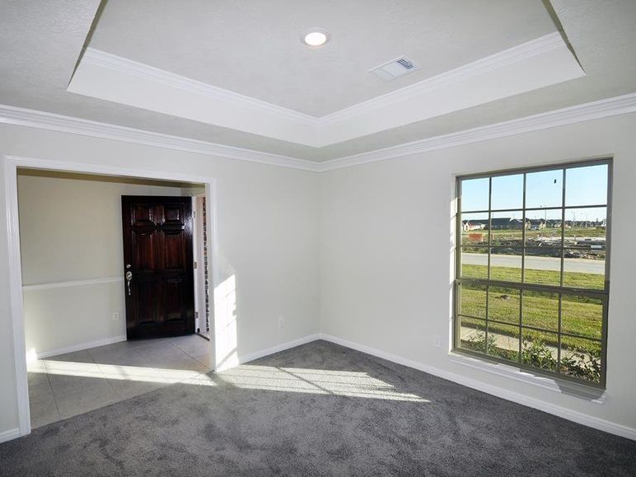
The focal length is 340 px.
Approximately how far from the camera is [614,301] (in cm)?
270

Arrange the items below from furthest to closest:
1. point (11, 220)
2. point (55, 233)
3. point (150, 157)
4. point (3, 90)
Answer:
point (55, 233) → point (150, 157) → point (11, 220) → point (3, 90)

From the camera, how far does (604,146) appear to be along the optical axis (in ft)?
8.87

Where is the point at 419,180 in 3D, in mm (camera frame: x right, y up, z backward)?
(1111, 634, -3772)

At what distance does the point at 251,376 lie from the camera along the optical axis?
147 inches

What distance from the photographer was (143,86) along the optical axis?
2569 millimetres

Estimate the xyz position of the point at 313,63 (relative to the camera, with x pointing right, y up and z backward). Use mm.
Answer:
(-37, 1288, -2505)

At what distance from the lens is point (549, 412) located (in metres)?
2.97

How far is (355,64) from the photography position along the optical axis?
253 centimetres

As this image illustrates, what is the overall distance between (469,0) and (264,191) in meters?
2.91

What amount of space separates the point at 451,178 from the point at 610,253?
143 cm

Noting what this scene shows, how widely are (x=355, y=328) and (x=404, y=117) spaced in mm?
2713

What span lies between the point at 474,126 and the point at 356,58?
142 centimetres

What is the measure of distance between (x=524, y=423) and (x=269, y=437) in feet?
6.78

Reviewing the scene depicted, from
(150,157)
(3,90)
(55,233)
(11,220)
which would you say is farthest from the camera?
(55,233)

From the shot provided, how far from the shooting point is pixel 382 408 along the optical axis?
3080 mm

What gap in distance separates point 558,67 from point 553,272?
5.50ft

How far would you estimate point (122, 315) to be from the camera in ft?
16.1

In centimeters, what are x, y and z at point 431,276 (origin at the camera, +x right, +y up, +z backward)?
(122, -41, -372)

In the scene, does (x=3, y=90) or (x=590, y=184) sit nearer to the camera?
(x=3, y=90)

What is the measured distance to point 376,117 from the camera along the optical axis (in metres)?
3.28

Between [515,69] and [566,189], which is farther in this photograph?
[566,189]

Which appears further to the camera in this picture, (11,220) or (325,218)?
(325,218)
